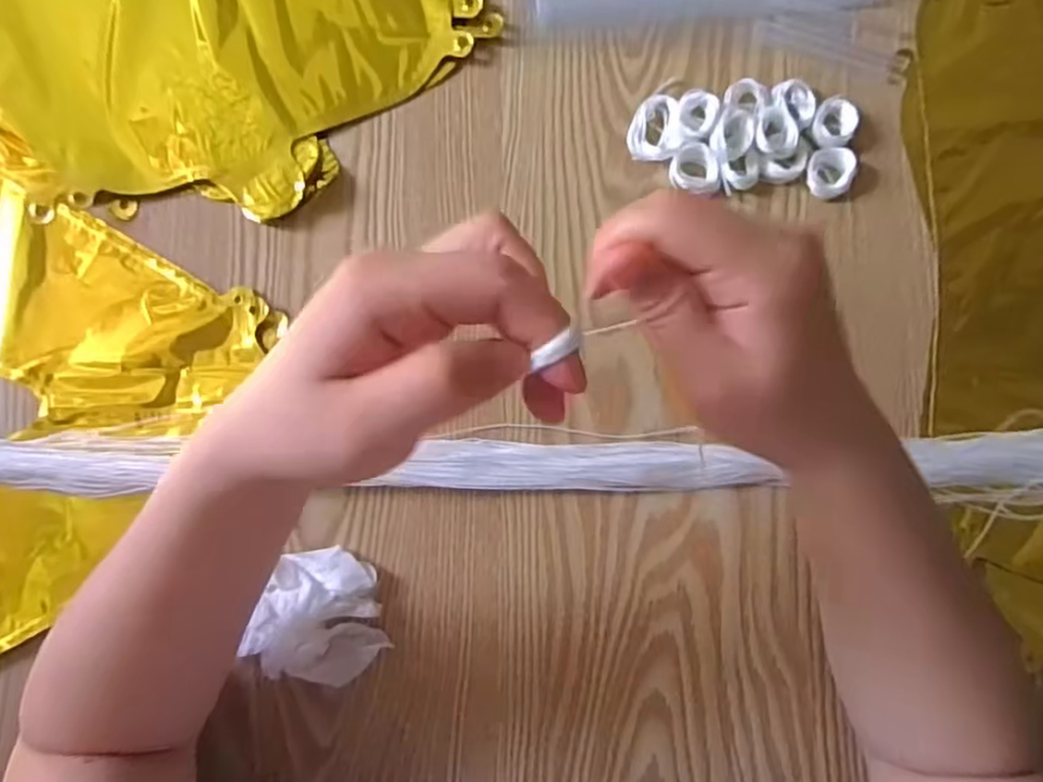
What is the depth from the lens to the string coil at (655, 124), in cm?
39.9
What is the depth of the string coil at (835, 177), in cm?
39.6
